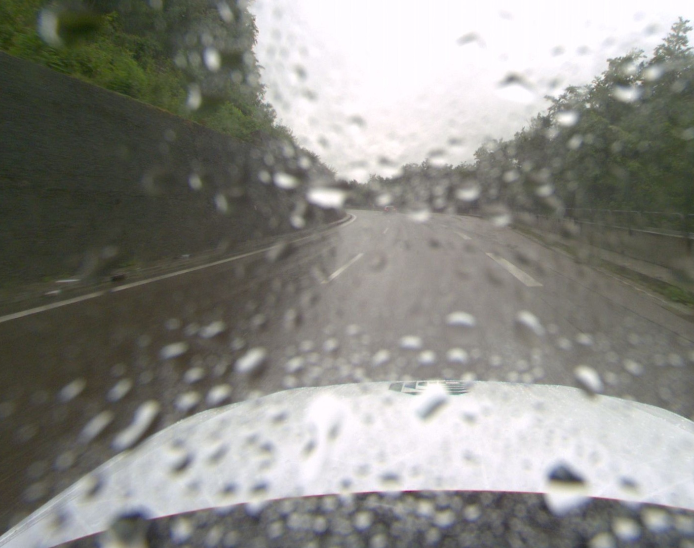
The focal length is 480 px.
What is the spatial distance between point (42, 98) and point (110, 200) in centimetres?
273

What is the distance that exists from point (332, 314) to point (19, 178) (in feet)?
25.4

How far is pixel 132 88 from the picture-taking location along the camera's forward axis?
17.3 m

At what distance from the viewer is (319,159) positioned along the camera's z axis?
165 feet

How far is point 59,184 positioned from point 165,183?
14.0 ft

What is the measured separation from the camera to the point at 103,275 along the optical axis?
445 inches

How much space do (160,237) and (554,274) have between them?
11.2m

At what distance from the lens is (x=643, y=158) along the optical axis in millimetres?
24982

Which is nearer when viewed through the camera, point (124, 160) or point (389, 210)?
point (124, 160)

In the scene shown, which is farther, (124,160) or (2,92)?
(124,160)

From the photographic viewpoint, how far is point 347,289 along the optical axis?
861 cm

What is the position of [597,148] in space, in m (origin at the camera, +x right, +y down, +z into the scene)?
(14.66, -7.12, 25.34)

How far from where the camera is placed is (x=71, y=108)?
41.2 ft

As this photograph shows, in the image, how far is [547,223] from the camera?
842 inches

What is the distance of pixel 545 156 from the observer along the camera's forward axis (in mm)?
55085

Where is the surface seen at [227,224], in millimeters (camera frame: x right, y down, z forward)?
(-4537, -2063, 19775)

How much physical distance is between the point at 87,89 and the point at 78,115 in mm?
1252

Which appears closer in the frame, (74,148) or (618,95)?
(74,148)

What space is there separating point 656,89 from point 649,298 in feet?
105

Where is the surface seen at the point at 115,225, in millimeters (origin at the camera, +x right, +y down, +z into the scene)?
(-5748, -1323, 13229)

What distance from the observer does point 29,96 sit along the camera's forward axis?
1139cm

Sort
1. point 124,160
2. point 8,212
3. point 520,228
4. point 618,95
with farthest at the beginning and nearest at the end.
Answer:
point 618,95, point 520,228, point 124,160, point 8,212

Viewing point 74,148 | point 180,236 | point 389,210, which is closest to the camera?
point 74,148
